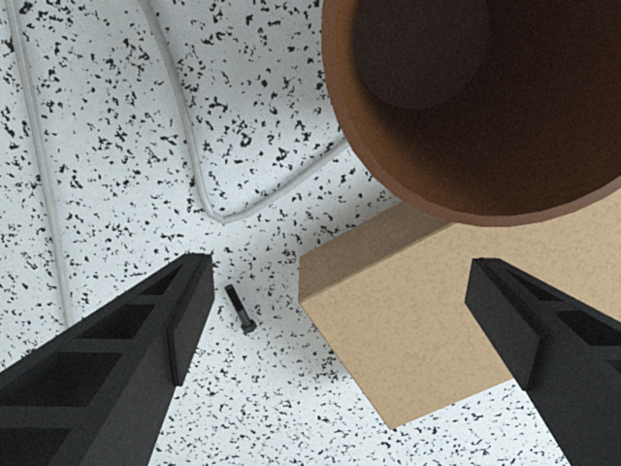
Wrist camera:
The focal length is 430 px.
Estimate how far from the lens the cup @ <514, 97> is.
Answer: roughly 15.5 cm
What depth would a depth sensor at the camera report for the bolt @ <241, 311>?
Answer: roughly 23.2 cm
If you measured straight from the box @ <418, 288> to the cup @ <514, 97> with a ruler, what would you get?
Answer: roughly 8.2 cm
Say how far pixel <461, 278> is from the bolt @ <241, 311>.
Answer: roughly 11.6 cm
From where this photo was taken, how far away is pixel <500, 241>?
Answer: roughly 17.3 cm
